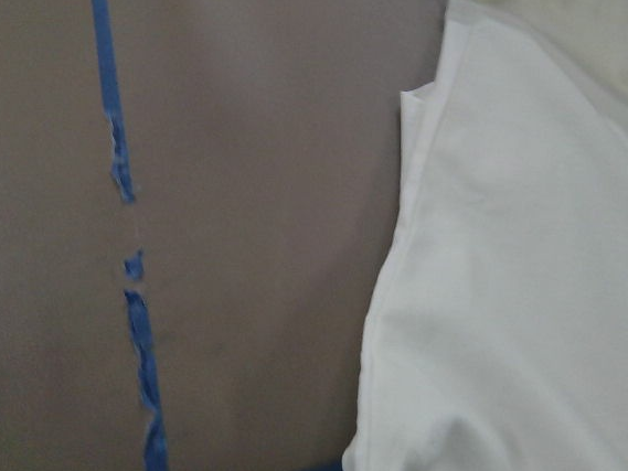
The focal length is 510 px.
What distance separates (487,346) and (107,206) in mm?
187

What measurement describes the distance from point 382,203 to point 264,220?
0.058 meters

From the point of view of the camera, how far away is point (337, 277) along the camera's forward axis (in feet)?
0.764

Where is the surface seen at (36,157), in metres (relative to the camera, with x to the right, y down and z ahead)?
(-0.141, -0.040, 0.267)

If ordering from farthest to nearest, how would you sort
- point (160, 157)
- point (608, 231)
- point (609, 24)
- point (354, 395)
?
point (609, 24) → point (160, 157) → point (608, 231) → point (354, 395)

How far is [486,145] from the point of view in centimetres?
25.6

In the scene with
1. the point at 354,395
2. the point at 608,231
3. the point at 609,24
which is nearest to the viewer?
the point at 354,395

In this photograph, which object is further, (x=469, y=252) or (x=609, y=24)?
(x=609, y=24)

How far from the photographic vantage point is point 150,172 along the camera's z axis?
26.1 centimetres

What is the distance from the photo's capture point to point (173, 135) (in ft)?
0.885

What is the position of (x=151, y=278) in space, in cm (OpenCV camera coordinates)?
(-7.4, 2.0, 23.6)

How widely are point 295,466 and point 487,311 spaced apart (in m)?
0.101

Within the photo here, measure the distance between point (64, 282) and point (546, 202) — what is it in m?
0.228

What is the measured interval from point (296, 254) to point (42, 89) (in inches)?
6.75

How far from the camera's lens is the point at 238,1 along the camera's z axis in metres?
0.308

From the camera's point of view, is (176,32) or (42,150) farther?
(176,32)

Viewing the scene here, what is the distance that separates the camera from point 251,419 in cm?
20.8

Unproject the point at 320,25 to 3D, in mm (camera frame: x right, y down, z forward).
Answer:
(4, -120, 298)

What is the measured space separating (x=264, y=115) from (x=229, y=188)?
46 millimetres

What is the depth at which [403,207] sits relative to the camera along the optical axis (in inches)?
9.57

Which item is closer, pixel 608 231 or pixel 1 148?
pixel 608 231

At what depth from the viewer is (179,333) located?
224mm

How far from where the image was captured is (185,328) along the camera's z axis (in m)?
0.225
